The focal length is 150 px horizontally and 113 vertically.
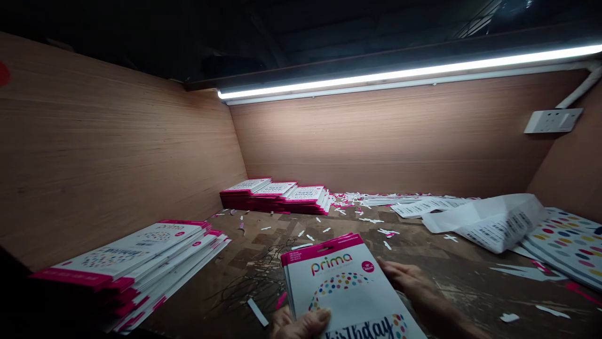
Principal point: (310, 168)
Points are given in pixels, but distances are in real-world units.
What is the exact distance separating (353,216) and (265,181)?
1.455 ft

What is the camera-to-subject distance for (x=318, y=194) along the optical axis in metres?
0.603

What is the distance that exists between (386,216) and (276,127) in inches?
25.08

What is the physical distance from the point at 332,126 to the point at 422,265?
24.08 inches

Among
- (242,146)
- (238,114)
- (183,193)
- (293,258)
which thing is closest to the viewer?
(293,258)

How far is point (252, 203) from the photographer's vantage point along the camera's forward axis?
1.973ft

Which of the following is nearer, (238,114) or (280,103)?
(280,103)

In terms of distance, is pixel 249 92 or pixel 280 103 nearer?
pixel 249 92

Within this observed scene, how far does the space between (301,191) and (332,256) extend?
42.4cm

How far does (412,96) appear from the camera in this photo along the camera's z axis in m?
0.521

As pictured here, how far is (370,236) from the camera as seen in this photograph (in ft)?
1.405

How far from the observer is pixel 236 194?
2.012ft

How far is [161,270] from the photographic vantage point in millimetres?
293

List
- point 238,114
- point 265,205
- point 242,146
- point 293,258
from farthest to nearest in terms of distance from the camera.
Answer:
point 242,146 → point 238,114 → point 265,205 → point 293,258

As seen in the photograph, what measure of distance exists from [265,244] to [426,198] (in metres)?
0.628

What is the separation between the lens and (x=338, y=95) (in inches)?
21.84

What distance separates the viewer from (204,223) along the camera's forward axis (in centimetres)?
40.0

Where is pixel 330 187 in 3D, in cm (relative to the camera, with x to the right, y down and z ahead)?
(10.0, 12.2, 73.3)

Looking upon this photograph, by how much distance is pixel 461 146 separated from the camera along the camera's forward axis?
0.584 metres

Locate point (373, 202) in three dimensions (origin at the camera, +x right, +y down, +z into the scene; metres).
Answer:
(0.263, 0.188, 0.619)

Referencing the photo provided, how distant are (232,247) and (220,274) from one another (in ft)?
0.270

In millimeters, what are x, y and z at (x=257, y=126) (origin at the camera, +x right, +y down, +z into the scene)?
(-233, -250, 659)

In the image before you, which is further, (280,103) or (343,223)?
(280,103)
